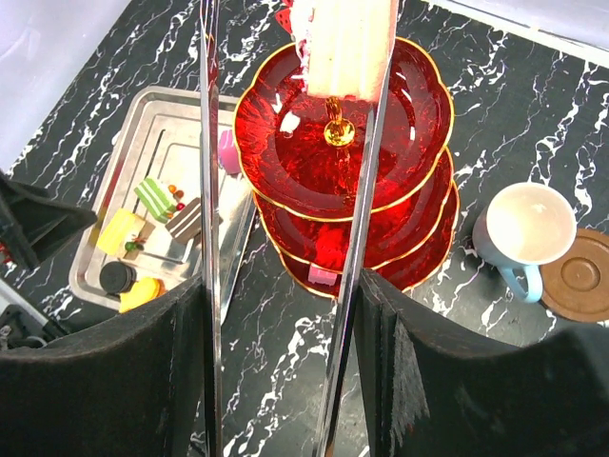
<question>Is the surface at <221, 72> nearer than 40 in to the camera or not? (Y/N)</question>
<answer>Y</answer>
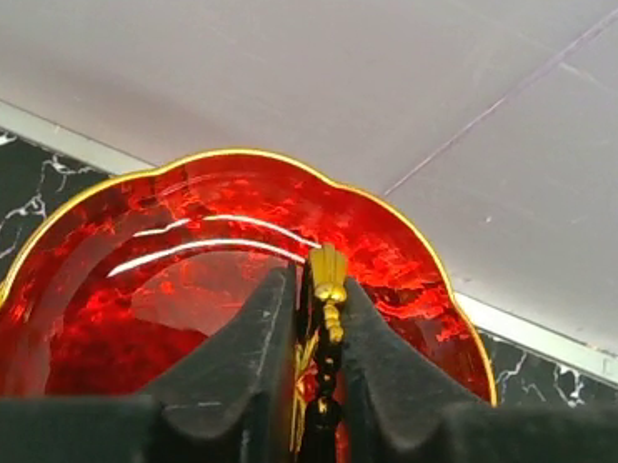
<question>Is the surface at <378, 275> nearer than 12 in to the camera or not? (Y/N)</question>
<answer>Y</answer>
